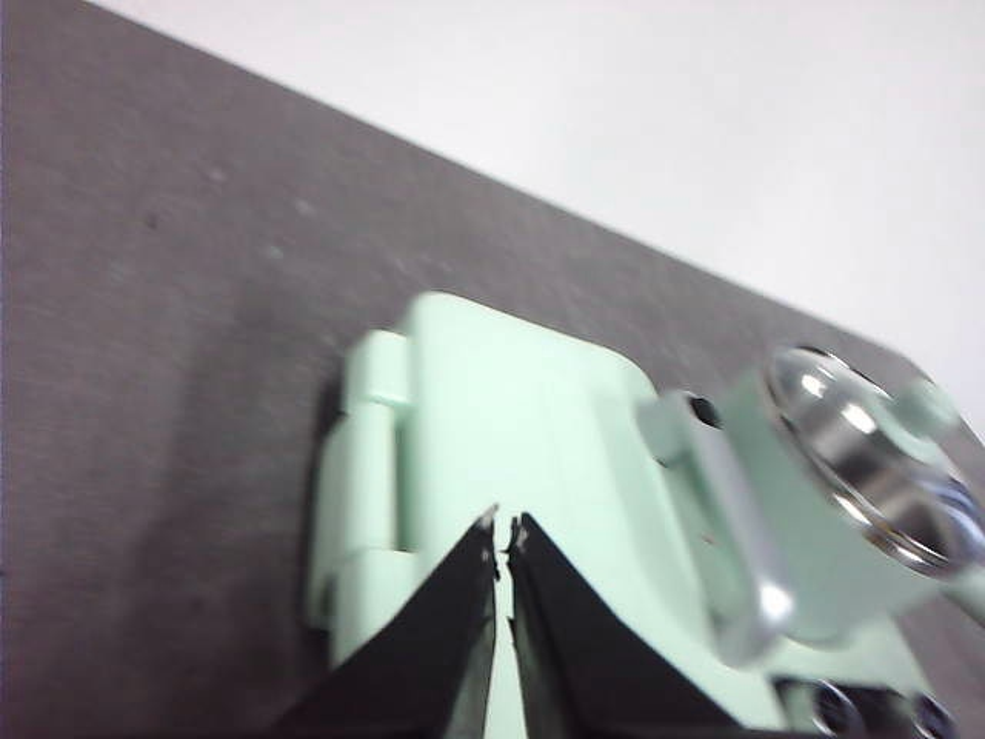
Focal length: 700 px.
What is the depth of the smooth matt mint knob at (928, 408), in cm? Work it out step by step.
Physical size ≈ 2.8 cm
Opposite edges: (907, 430), (944, 393)
Apparent size = √((944 - 907)² + (430 - 393)²) = 52 px
Distance = focal length × physical size / apparent size = 700 × 2.8 / 52 = 37.7 cm
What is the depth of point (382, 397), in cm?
32.2
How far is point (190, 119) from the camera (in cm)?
53.7
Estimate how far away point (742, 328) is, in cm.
81.5
